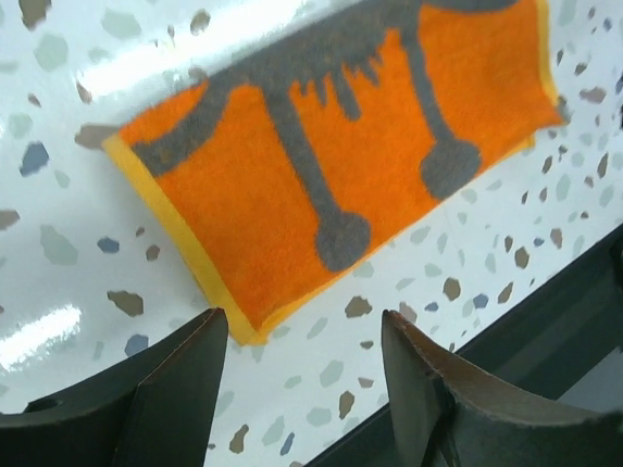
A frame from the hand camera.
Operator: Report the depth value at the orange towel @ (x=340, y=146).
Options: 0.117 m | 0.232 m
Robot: 0.232 m
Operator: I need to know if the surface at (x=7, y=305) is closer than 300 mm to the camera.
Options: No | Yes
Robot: Yes
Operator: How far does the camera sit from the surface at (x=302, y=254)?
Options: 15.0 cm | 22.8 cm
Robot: 22.8 cm
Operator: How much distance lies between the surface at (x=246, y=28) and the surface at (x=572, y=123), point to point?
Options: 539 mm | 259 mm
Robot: 259 mm
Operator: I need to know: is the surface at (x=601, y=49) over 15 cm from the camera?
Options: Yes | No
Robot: Yes
